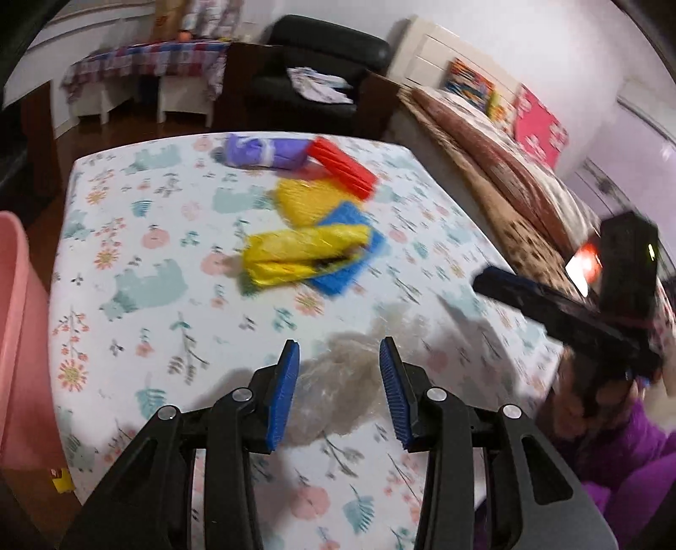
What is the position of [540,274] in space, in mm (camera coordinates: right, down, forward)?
(355, -8, 361)

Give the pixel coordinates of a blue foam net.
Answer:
(336, 279)

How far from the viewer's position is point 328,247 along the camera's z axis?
0.181 m

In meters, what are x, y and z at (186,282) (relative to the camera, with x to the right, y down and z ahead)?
(-0.104, 0.002, 0.155)

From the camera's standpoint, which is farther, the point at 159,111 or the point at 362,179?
the point at 159,111

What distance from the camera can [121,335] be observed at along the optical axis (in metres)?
0.115

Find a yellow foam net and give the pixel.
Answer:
(304,199)

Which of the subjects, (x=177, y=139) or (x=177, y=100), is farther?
(x=177, y=100)

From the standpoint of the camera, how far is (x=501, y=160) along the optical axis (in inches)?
21.00

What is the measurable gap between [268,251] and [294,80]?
1.309 meters

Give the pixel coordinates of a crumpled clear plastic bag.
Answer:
(338, 381)

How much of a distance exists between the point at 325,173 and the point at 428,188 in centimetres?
17.9

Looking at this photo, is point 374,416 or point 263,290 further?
point 263,290

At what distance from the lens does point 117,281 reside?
13.1cm

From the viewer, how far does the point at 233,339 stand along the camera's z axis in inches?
5.76

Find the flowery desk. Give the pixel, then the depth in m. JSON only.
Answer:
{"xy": [127, 237], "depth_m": 0.152}

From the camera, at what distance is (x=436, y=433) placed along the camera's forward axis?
0.063 meters

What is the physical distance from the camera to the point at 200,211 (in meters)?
0.194

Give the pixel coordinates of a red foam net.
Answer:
(342, 165)

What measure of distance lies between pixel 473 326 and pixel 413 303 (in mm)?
71

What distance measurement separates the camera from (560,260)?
40.7 centimetres

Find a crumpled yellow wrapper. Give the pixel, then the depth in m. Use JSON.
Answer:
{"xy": [296, 254], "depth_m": 0.173}

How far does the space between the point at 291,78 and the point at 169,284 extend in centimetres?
135.8
